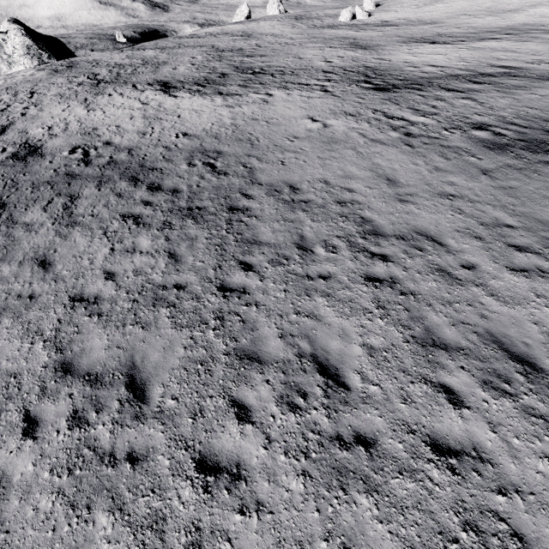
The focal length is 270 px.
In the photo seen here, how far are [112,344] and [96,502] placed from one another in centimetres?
307

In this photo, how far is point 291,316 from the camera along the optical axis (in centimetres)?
690

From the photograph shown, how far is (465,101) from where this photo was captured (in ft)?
62.2

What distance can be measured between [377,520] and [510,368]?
412 centimetres

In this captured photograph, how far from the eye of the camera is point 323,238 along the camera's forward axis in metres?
9.03

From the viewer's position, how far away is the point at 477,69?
1006 inches

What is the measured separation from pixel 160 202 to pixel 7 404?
7851 millimetres

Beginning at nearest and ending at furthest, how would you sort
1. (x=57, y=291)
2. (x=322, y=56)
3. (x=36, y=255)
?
(x=57, y=291) → (x=36, y=255) → (x=322, y=56)

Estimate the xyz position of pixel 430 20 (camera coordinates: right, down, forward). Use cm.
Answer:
(2838, -4636, 5003)

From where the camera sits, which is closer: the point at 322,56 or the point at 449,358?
the point at 449,358

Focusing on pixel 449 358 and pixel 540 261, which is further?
pixel 540 261

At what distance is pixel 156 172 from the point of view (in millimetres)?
13094

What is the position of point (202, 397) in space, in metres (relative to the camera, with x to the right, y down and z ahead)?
(-1.48, 2.51, 5.59)

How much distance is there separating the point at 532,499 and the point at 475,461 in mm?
794

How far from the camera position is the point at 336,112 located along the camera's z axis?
1844 cm

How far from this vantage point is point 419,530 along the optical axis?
4.09 metres

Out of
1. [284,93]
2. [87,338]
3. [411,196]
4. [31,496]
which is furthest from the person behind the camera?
[284,93]

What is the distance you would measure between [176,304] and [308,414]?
4.32 meters

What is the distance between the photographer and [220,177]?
12438 mm

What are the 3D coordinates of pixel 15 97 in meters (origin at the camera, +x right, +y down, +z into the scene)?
(-23.80, -16.24, 25.17)

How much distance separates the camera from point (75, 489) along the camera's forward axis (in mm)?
4609

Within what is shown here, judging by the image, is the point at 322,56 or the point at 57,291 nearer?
the point at 57,291

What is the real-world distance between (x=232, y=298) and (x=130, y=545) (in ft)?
15.9
